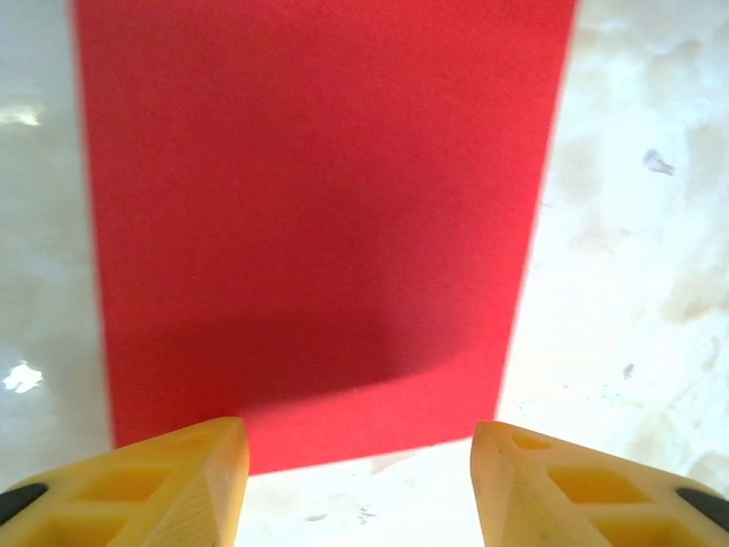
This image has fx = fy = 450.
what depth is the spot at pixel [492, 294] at ~11.6 centimetres.
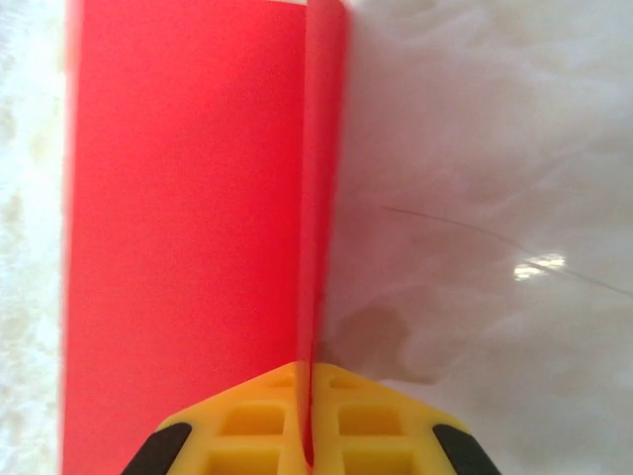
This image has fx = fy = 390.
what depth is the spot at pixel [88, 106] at ~15.6 centimetres.
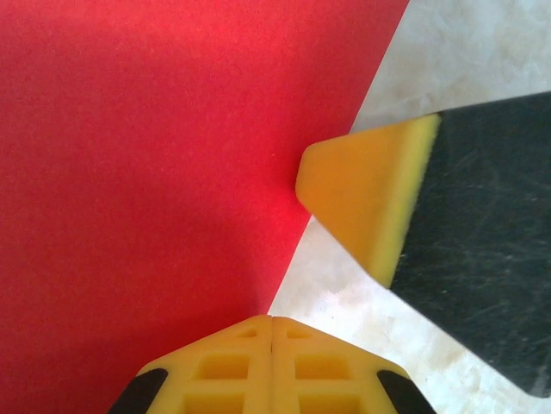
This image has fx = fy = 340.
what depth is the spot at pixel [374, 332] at ~13.8 centimetres.
